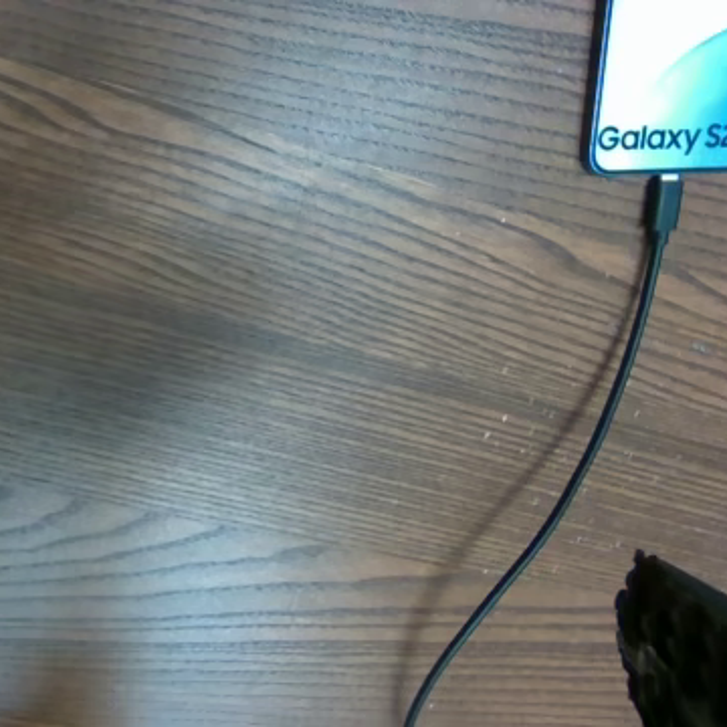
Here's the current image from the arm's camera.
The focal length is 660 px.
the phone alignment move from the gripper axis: Right 0.157m, up 0.071m
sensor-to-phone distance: 0.244m
